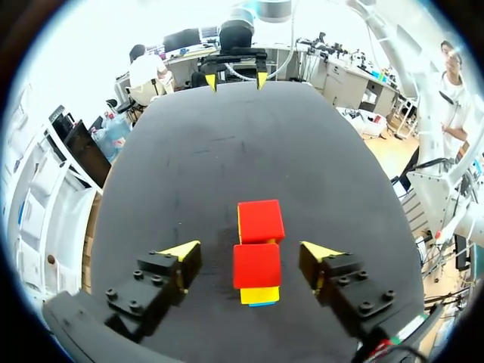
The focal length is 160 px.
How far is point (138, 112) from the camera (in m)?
1.621
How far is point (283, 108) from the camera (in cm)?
42.0
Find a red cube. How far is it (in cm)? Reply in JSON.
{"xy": [261, 226], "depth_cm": 11.0}
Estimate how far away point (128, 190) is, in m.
0.265
